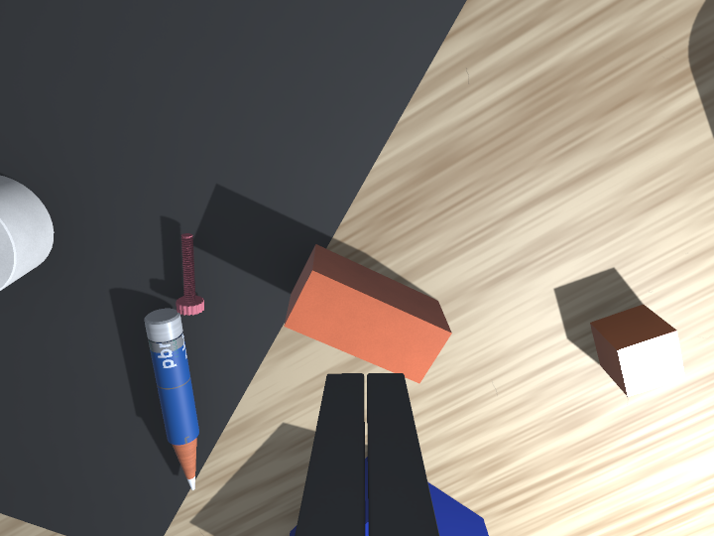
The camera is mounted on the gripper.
Is the surface at (567, 445) nearer to the camera than the block at (367, 315), or the other way round?
Answer:
The block at (367, 315).
What's the depth to the cube at (638, 349)? Roughly is fine.
Answer:
266 millimeters.
How far from the camera would you say the marker at (174, 385) is? Roughly is fine.
Answer:
281 millimeters.
Work out which of the surface at (118, 526) and the bolt at (189, 296) is closer to the camera.
Answer:
The bolt at (189, 296).
Checking: how far is the surface at (345, 92) from my camera right now? Roughly is fine.
Answer:
245 millimeters.
How far is the surface at (90, 355) from me, looking through this camera? Roughly is fine.
Answer:
293 millimeters.
So is the surface at (379, 417) further from the camera than 50 millimeters, would you say? Answer yes or no.
Answer:
Yes.
